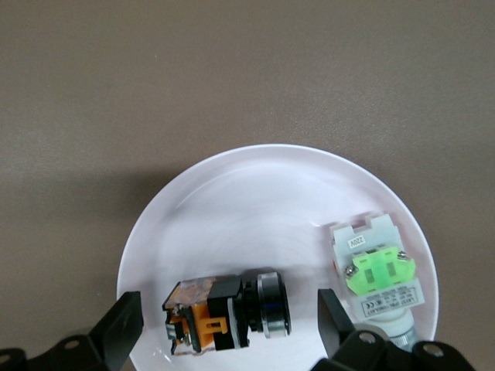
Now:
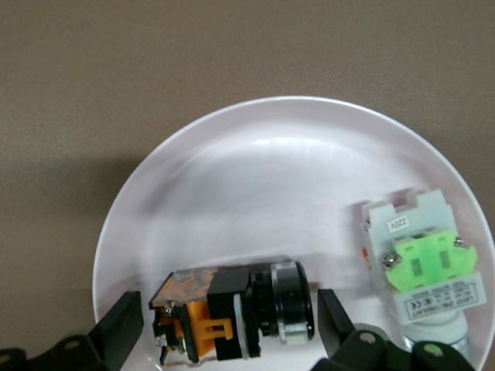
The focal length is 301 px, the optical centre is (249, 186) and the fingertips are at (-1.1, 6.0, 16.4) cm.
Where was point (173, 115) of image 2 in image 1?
[179, 155]
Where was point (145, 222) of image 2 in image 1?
[159, 241]
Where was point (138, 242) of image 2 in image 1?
[153, 257]
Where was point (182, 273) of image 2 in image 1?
[188, 283]
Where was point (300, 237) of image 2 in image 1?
[282, 252]
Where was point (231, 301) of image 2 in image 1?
[225, 303]
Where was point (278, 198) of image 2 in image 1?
[265, 220]
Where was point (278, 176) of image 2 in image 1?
[264, 203]
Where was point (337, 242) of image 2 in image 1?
[312, 255]
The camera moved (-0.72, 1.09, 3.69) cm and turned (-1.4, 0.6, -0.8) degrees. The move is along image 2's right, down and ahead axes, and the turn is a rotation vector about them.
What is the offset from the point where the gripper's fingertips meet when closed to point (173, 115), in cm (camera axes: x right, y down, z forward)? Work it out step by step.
Same point in image 1: (179, 155)
Lens distortion: small
Without the rotation = (179, 155) rotated by (1.4, -0.6, 0.8) degrees = (176, 146)
Parallax in y = 146 - 115 = 31 px
Pixels from centre = 146 - 186 = -40 px
Depth = (focal length × move down - pixels from centre × move ahead) / parallax = (301 × 1.09 - (-40) × 3.69) / 31 = (328.09 - (-147.6)) / 31 = 475.69 / 31 = 15.3 cm
Right of the camera = (x - centre x) × depth / focal length = (173 - 249) × 15.3 / 301 = -3.9 cm
Down from the camera = (y - centre y) × depth / focal length = (115 - 186) × 15.3 / 301 = -3.6 cm
From the fingertips = (right, down, depth) - fingertips = (-3.9, -3.6, 15.3) - (-1.1, 6.0, 16.4) = (-2.8, -9.6, -1.1) cm
Between the fingers? no
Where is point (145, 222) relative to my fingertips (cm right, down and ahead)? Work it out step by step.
Same point in image 1: (159, 241)
Lens distortion: small, but there's too little parallax to triangulate reliably
Depth ≈ 14.4 cm
Right of the camera = (x - centre x) × depth / focal length = (145 - 249) × 14.4 / 301 = -5.0 cm
Down from the camera = (y - centre y) × depth / focal length = (222 - 186) × 14.4 / 301 = 1.7 cm
From the fingertips = (right, down, depth) - fingertips = (-5.0, 1.7, 14.4) - (-1.1, 6.0, 16.4) = (-3.9, -4.3, -2.0) cm
Between the fingers? no
